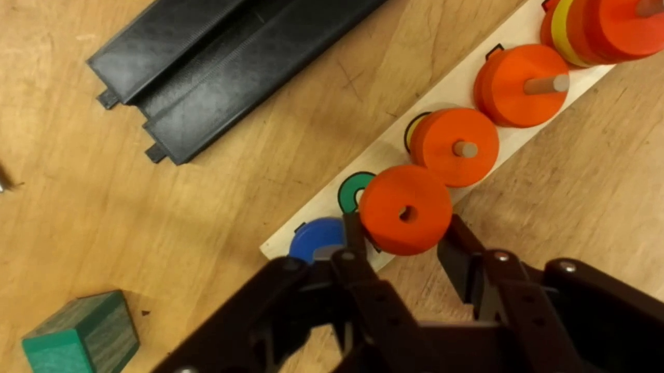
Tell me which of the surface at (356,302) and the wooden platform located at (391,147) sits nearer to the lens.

the surface at (356,302)

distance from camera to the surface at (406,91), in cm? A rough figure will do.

approximately 20 cm

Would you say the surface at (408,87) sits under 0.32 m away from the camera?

yes

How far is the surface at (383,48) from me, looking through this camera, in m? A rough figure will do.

approximately 0.19 m

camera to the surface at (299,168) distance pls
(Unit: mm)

approximately 201 mm

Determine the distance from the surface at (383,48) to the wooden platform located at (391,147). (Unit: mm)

approximately 51 mm

